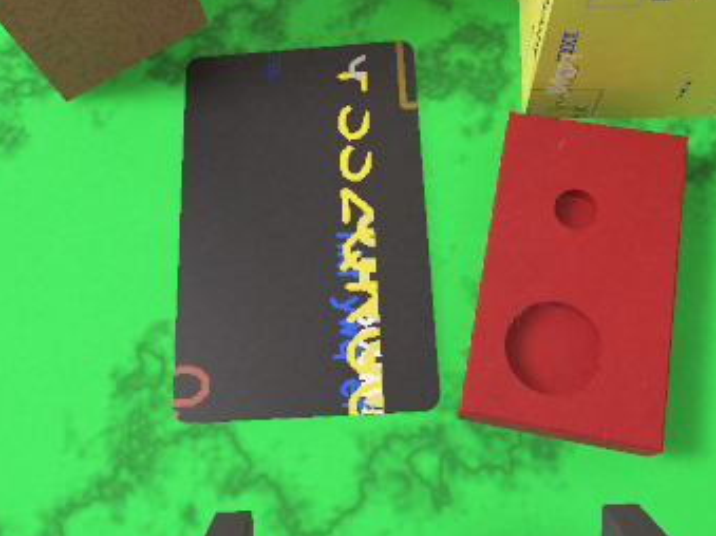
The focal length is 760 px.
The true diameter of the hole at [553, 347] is 18 mm.
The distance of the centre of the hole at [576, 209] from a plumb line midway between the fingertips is 70 mm.
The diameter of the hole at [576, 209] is 9 mm.
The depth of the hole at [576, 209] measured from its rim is 3 mm.
